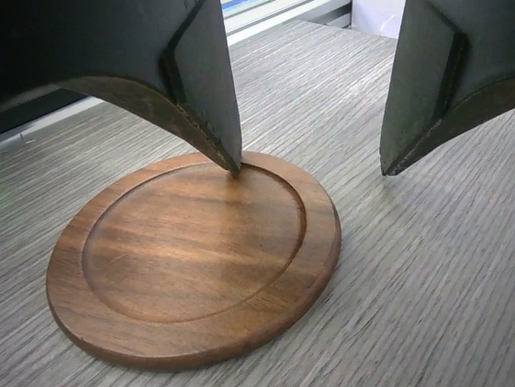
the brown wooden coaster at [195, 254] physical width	86 mm.
